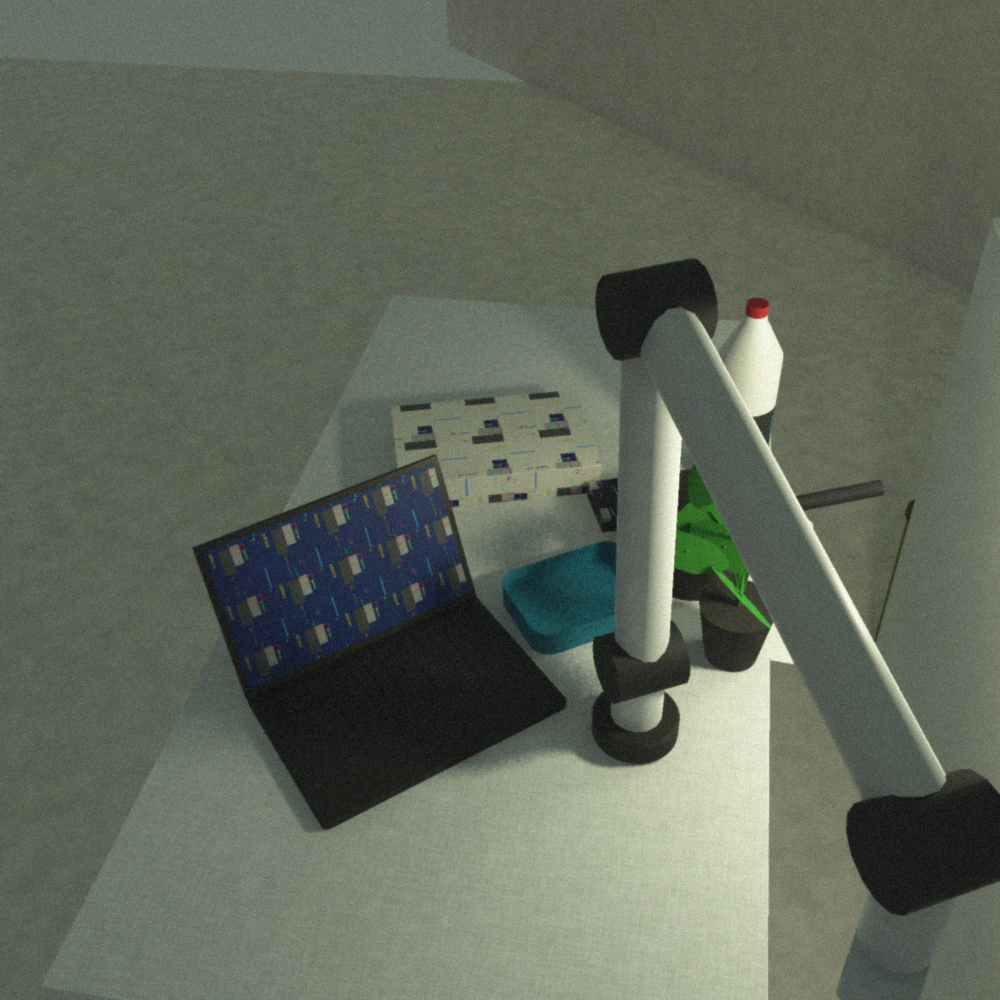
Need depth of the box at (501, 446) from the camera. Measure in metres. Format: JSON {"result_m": 1.75}
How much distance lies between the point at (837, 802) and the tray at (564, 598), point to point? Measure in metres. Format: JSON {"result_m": 1.17}
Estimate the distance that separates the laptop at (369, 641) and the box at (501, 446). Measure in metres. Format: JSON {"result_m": 0.41}
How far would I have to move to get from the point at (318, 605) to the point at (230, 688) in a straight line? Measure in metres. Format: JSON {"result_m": 0.15}
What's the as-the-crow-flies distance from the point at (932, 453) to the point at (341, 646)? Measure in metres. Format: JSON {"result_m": 1.29}
